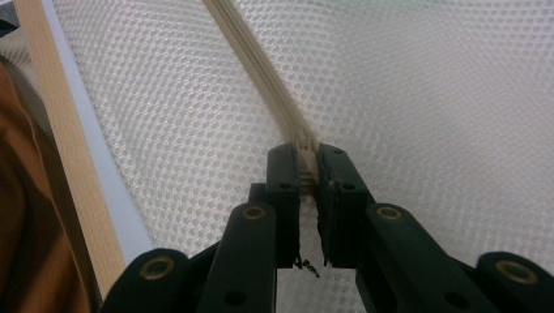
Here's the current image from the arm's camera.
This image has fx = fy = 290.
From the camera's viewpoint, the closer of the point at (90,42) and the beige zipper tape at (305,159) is the beige zipper tape at (305,159).
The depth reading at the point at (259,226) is 67 millimetres.
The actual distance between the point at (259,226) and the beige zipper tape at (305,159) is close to 42 millimetres.
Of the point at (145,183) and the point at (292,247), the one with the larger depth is the point at (145,183).
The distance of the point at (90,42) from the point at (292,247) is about 147 millimetres.
